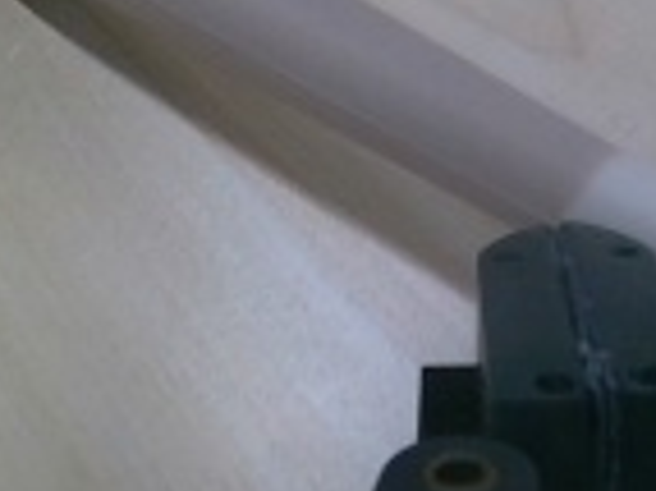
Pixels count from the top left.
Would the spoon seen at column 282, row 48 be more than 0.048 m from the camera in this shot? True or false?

true

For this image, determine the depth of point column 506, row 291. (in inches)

3.3 in

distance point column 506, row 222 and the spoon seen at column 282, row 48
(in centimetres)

3.4 cm

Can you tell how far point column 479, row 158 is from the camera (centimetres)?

10.0 cm

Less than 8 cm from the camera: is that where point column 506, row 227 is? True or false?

false

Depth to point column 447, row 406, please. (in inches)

3.2 in

